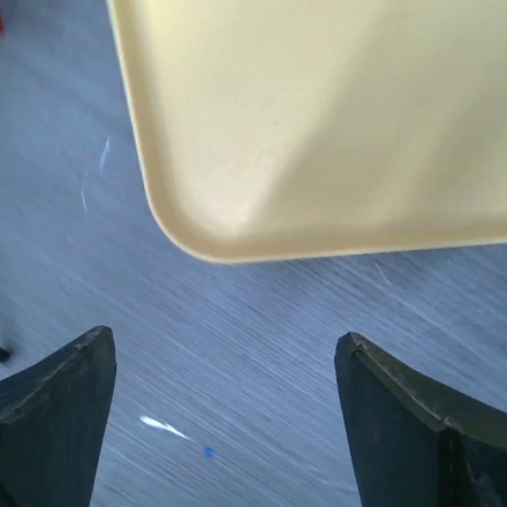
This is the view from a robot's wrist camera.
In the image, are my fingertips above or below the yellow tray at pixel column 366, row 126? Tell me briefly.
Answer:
The fingertips appear below the yellow tray at pixel column 366, row 126 in the image.
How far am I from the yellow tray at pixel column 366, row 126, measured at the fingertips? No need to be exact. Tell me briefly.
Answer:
Approximately 11cm.
